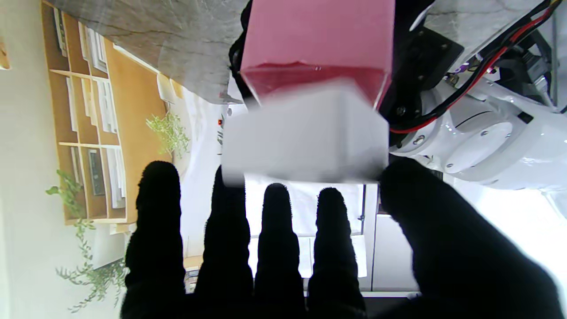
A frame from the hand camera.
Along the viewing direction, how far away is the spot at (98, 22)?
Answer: The depth is 41.3 centimetres.
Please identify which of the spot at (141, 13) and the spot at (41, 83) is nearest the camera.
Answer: The spot at (41, 83) is closer.
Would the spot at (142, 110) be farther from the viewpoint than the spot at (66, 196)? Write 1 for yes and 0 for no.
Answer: 1
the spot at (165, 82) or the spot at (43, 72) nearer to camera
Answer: That's the spot at (43, 72).
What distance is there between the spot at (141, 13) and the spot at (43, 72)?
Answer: ~16.6 centimetres
